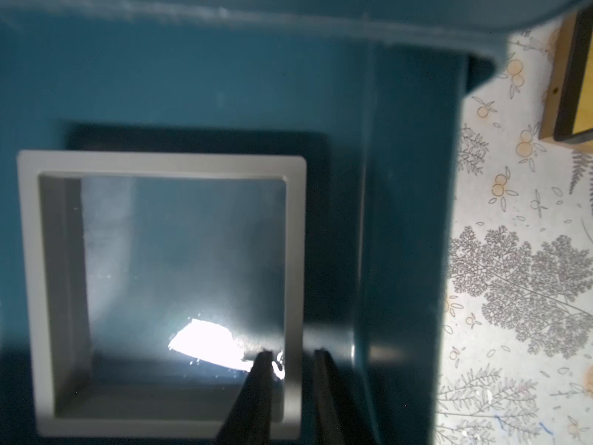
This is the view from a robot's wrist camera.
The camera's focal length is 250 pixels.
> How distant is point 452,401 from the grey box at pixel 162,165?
Around 25.3 centimeters.
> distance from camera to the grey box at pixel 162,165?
Around 8.2 centimeters.
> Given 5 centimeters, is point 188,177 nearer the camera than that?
Nope.
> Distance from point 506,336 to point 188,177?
Around 25.3 centimeters.
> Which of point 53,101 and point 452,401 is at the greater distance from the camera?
Point 452,401.
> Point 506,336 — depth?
Around 19.9 centimeters.
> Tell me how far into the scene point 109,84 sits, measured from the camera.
Around 9.0 centimeters.
